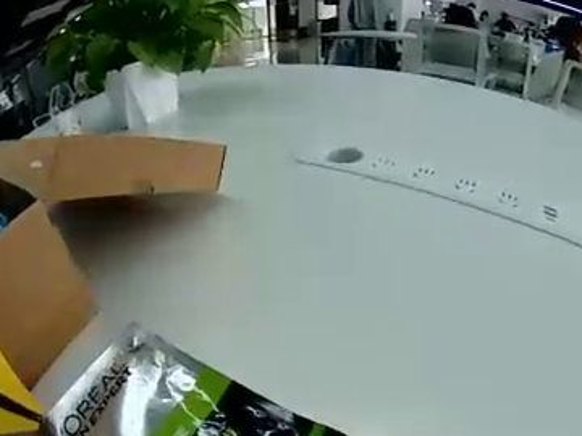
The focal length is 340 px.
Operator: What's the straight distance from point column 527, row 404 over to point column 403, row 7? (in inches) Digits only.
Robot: 221.1
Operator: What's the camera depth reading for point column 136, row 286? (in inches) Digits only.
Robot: 8.8
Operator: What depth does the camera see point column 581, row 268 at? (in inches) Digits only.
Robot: 7.2
